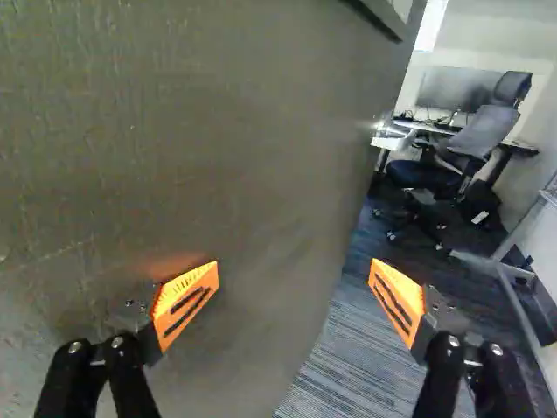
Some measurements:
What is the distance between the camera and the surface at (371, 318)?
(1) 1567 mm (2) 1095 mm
(2)
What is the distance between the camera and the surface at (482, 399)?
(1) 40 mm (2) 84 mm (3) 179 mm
(2)
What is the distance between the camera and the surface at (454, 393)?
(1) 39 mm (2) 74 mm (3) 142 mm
(2)
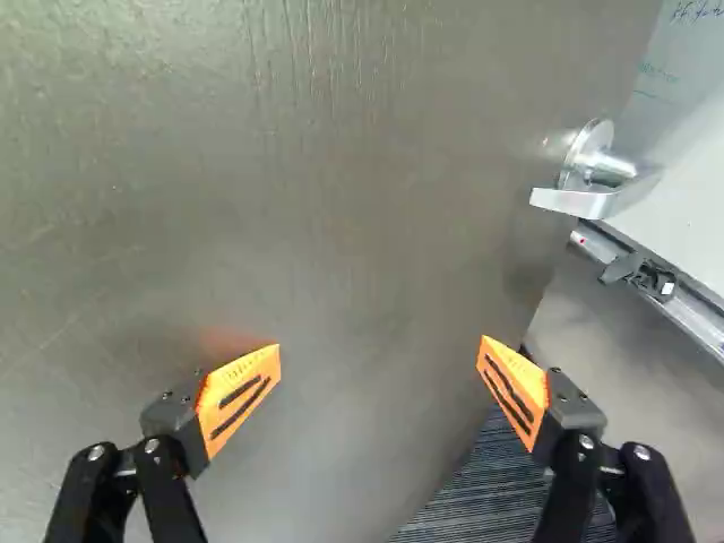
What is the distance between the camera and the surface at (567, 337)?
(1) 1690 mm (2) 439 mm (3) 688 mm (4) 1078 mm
(4)
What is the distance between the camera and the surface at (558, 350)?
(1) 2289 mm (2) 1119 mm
(2)
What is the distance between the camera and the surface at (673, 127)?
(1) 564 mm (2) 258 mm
(1)
